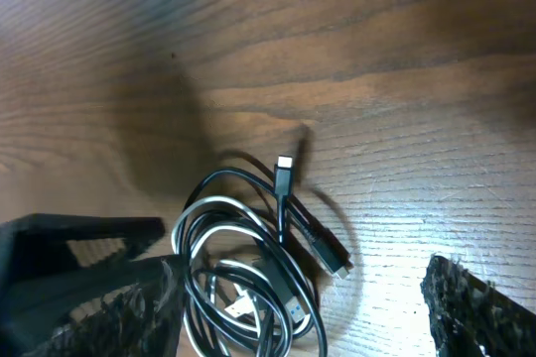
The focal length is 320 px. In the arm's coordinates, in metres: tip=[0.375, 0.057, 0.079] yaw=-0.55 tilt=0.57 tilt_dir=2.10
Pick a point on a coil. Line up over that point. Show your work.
Coil: at (244, 273)
Where the gripper would land: (380, 216)
Gap right in the picture ≈ -0.085 m
Gap up in the picture ≈ -0.049 m
Picture right, in the arm's axes = (cos(yaw), sin(yaw)) = (cos(-0.55), sin(-0.55)) = (0.853, -0.523)
Picture up, in the arm's axes = (-sin(yaw), cos(yaw)) = (0.523, 0.853)
Move = gap right * picture right + gap up * picture up = -0.085 * (0.853, -0.523) + (-0.049) * (0.523, 0.853) = (-0.098, 0.003) m
Target = tip + move = (0.375, 0.057) + (-0.098, 0.003) = (0.277, 0.060) m
Length of the move = sqrt((-0.098)^2 + 0.003^2) = 0.098 m
Lined up before the move (within 0.02 m)? 0.098 >= 0.02, so no
